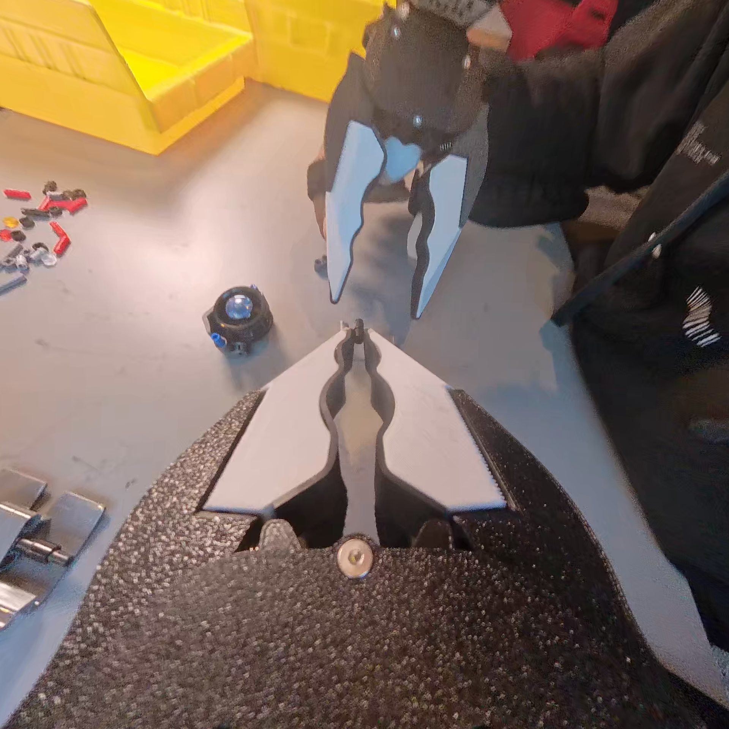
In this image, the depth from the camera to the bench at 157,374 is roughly 19.1 cm.
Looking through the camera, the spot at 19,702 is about 11.8 cm away.
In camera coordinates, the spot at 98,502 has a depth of 15.4 cm.
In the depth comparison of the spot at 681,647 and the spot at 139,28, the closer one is the spot at 681,647.
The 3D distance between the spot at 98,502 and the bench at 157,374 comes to 7.3 cm.
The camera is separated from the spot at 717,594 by 17.0 cm.
